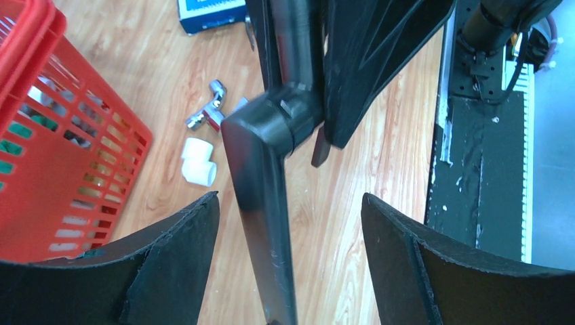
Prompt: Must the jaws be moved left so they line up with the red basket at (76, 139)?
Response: yes

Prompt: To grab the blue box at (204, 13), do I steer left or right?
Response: left

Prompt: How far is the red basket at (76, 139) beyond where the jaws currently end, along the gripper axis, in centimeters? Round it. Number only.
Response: 12

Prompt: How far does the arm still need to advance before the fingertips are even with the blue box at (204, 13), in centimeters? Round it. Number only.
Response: 39

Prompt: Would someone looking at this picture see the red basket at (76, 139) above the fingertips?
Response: yes

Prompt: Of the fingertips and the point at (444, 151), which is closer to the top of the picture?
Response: the point at (444, 151)

